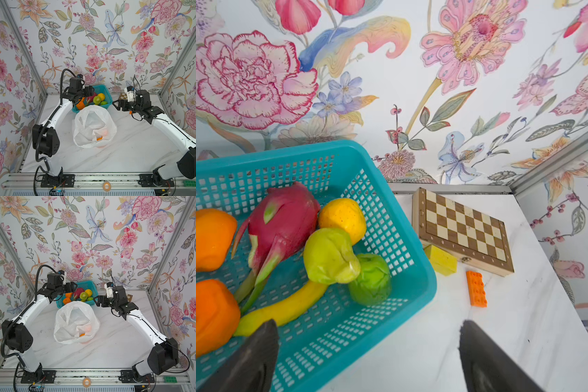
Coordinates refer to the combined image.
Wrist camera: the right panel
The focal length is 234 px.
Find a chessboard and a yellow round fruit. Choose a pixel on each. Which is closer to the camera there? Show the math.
Chessboard: at (465, 231), depth ≈ 50.5 cm
Yellow round fruit: at (343, 218), depth ≈ 34.8 cm
Depths: 34.8 < 50.5
Closer to the camera: yellow round fruit
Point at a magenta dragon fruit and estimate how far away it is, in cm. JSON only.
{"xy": [284, 219], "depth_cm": 30.8}
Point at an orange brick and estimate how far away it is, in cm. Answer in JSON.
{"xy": [476, 289], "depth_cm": 46.6}
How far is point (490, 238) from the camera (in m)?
0.525
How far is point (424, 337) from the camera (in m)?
0.393
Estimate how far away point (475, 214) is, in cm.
54.7
